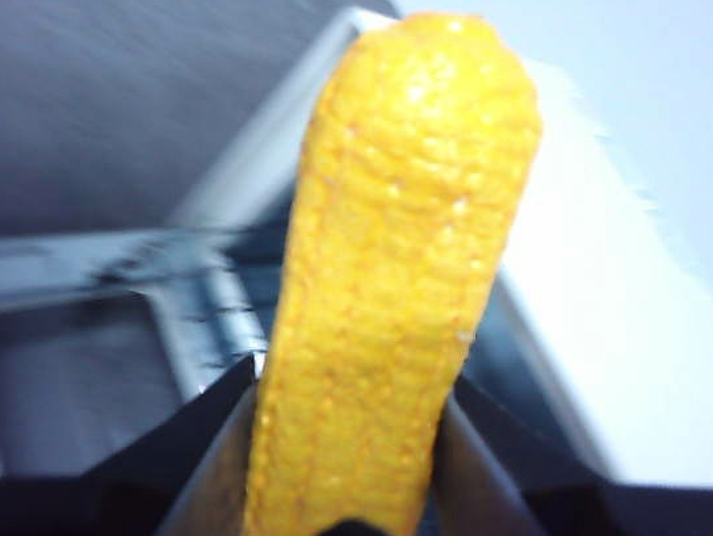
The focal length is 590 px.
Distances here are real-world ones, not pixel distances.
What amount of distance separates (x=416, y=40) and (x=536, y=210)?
0.176 metres

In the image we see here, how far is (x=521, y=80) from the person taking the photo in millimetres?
89

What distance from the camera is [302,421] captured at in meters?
0.099

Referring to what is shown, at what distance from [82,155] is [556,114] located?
0.290 m

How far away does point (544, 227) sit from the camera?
0.803 ft

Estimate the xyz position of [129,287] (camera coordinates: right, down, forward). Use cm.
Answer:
(-13.4, 1.1, 34.7)

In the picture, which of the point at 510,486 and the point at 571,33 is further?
the point at 571,33

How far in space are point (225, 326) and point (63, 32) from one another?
26.1 cm

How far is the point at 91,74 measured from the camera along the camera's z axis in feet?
1.363

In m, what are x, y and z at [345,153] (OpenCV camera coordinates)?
(-0.002, -0.017, 0.087)

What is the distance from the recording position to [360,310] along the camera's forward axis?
0.305 ft

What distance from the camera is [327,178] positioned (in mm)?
90

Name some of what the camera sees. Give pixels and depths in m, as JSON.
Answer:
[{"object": "oven", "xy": [594, 336], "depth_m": 0.219}, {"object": "corn", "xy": [390, 269], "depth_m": 0.091}]

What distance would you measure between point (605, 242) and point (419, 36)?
0.722 ft

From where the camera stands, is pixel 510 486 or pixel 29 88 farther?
pixel 29 88

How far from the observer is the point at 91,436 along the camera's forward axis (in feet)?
0.957

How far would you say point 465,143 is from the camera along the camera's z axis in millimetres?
85

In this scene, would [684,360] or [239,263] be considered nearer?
[684,360]
